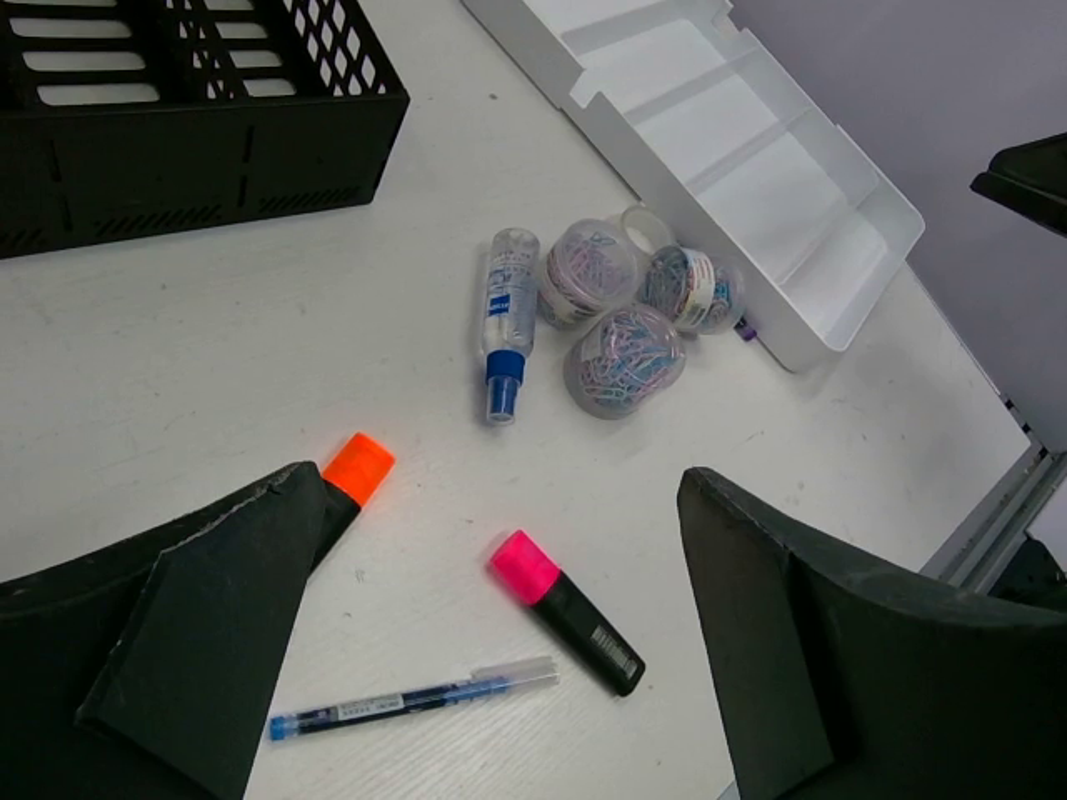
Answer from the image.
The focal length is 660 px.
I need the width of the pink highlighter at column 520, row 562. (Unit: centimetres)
2.4 centimetres

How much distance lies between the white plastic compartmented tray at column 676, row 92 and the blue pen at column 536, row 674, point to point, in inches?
20.2 inches

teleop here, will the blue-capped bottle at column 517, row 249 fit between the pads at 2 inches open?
yes

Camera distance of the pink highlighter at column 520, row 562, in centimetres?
34.5 centimetres

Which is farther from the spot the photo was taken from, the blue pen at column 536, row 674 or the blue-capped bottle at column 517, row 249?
the blue-capped bottle

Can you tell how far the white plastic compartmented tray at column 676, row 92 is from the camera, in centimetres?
59.4 centimetres

